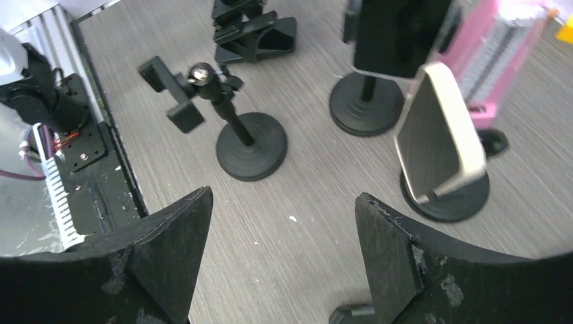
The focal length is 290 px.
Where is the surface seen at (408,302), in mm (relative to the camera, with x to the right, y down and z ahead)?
(35, 40, 83)

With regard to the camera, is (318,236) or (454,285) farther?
(318,236)

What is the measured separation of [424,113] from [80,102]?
0.567 metres

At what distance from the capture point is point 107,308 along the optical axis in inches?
2.57

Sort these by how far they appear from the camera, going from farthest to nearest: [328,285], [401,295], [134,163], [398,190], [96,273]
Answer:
[134,163] → [398,190] → [328,285] → [401,295] → [96,273]

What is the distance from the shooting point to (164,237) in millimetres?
93

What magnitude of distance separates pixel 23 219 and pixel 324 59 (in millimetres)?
566

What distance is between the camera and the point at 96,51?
579 millimetres

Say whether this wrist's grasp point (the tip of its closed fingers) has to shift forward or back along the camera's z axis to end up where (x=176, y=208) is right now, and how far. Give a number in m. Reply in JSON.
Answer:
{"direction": "back", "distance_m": 0.037}

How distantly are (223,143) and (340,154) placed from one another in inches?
7.10

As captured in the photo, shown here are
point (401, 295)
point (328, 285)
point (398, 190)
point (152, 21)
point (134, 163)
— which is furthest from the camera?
point (152, 21)

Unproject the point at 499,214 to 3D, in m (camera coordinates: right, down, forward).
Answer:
(0.277, 0.068, 0.380)

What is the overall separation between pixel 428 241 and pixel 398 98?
39.5 cm

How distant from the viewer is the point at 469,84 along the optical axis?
1.049ft

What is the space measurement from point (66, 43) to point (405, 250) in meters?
0.759

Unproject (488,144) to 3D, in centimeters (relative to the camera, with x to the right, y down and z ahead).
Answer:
(18.0, -1.7, 25.9)

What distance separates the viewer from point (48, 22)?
0.623 metres

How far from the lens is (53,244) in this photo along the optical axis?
0.456 metres

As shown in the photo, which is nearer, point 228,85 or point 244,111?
point 228,85

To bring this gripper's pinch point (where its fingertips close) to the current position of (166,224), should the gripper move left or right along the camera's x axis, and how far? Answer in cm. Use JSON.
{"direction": "left", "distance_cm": 3.7}

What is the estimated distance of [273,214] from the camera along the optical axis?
424mm

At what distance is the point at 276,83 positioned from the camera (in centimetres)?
49.3

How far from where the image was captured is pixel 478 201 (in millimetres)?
376

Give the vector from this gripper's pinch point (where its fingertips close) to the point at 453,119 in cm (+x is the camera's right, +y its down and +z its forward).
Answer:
(9.9, -4.2, 1.9)

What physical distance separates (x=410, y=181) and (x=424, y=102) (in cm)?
11.4

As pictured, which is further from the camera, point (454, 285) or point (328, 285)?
point (328, 285)

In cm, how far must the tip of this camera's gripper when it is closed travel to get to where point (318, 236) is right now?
27.4
